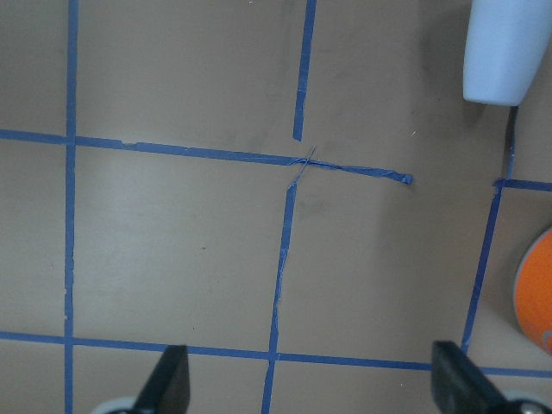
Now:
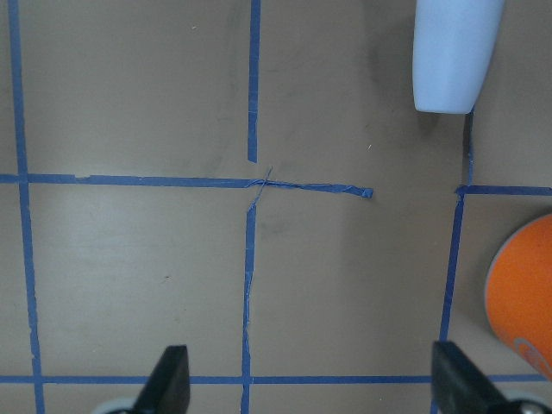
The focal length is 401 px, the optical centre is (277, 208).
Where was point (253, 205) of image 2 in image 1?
[294, 183]
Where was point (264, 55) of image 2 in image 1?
[317, 35]
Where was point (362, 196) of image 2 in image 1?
[402, 182]
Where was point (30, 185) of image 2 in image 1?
[77, 147]
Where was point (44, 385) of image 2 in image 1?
[74, 346]
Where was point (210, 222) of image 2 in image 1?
[251, 197]
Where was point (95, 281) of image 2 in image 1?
[133, 247]
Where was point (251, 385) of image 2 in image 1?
[277, 361]
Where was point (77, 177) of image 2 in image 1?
[124, 143]
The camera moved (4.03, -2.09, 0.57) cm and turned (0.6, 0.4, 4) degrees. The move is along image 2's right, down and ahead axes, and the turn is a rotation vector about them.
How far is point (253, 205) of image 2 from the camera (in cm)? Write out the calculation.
Same point in image 1: (294, 183)
Lens distortion: small
Corrected for the turn = (294, 183) rotated by (-0.6, -0.4, -4) degrees = (290, 186)
Shift in x = 290 − 253 = 37 px
Pixels from centre = 290 − 277 = 13 px
Depth = (focal length × move right − pixels from centre × move ahead) ÷ shift = (401 × 4.03 − 13 × 0.57) ÷ 37 = (1616.03 − 7.41) ÷ 37 = 1608.62 ÷ 37 = 43.5 cm
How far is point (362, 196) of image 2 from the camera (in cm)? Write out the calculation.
Same point in image 1: (402, 182)
Lens distortion: small
Corrected for the turn = (402, 182) rotated by (-0.6, -0.4, -4) degrees = (397, 178)
Shift in x = 397 − 362 = 35 px
Pixels from centre = 397 − 277 = 120 px
Depth = (focal length × move right − pixels from centre × move ahead) ÷ shift = (401 × 4.03 − 120 × 0.57) ÷ 35 = (1616.03 − 68.4) ÷ 35 = 1547.63 ÷ 35 = 44.2 cm
